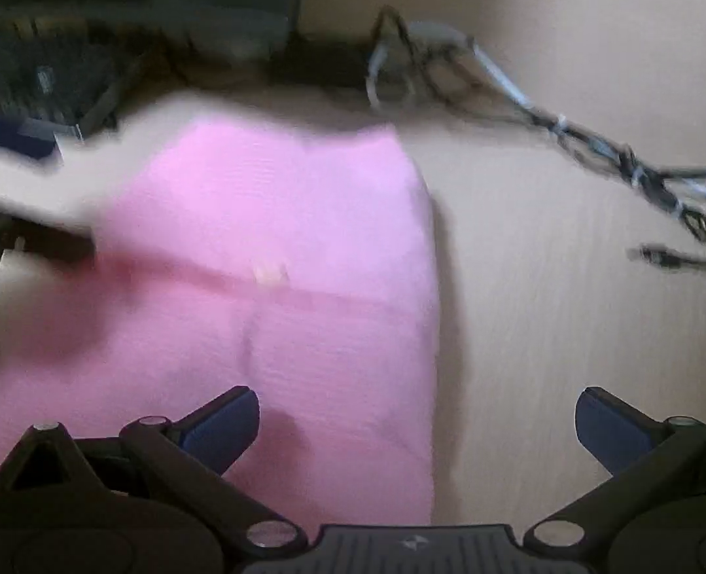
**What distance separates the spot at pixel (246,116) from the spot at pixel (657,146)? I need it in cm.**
about 37.1 centimeters

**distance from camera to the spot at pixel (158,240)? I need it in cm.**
about 22.4 centimeters

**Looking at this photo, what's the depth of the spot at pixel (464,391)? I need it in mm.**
about 209 millimeters

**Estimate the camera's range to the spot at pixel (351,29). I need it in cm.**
about 46.5 centimeters

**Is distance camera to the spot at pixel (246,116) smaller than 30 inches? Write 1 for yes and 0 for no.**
1

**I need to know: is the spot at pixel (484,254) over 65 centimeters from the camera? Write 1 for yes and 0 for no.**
0

